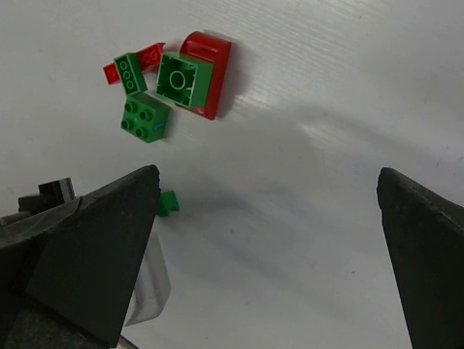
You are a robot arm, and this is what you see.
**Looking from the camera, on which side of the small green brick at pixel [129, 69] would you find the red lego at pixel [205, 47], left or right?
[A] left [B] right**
B

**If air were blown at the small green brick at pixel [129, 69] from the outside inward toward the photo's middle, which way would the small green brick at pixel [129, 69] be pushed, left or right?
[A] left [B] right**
B

